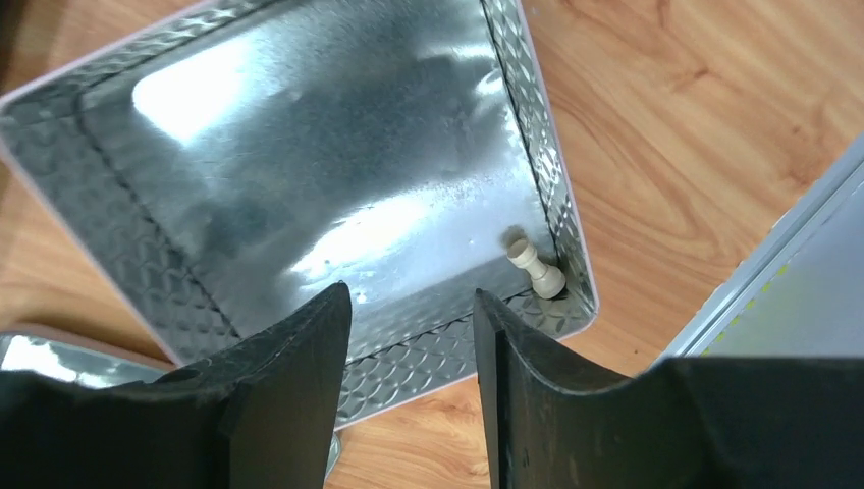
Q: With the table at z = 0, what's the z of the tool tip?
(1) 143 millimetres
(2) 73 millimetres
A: 2
